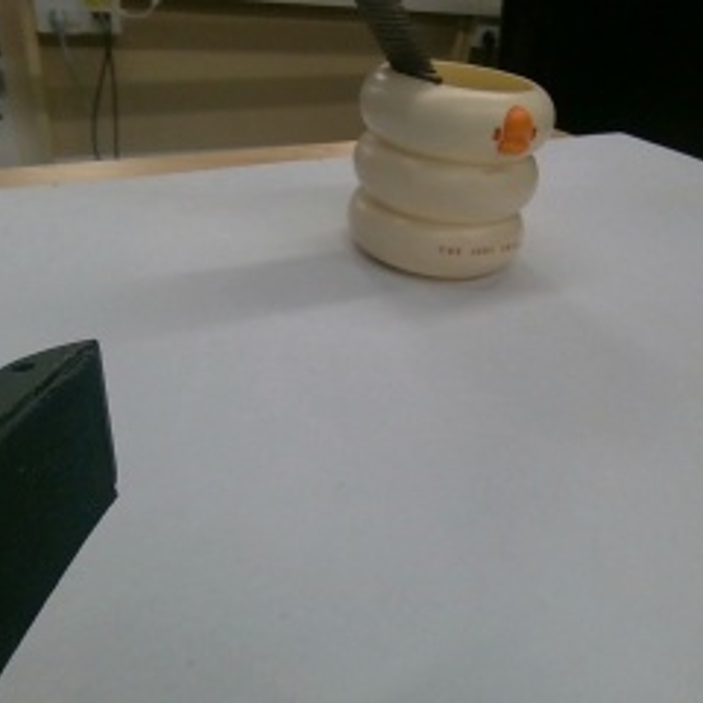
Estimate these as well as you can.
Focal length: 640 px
Operator: Is the cream ribbed holder at pixel (452, 174) narrow enough for the robot's fingers, which open to 13 centimetres?
Robot: Yes
Operator: Relative to the photo, should the dark comb be pushed down or up so it arrives at the cream ribbed holder at pixel (452, 174)?
Robot: down
